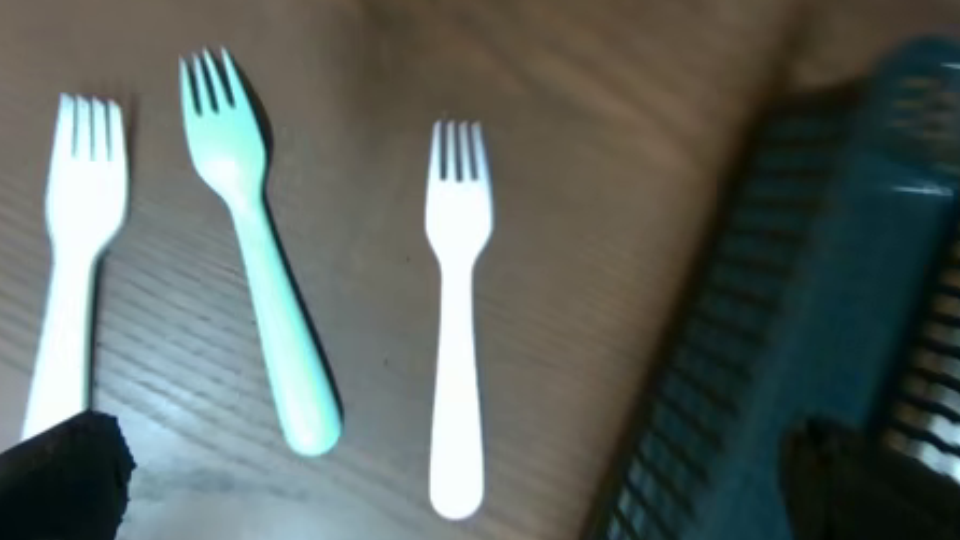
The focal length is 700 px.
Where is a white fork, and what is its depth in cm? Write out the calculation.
Position in the image: (457, 179)
Endpoints: (459, 123), (459, 517)
Apparent span = 517 - 123 = 394 px
Physical span ≈ 16.1 cm
Depth = focal length * physical span / apparent span = 700 * 16.1 / 394 = 28.6 cm
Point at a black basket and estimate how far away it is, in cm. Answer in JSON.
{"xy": [902, 308], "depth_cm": 30.8}
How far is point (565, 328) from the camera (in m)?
0.291
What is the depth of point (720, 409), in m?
0.236
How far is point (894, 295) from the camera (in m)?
0.310
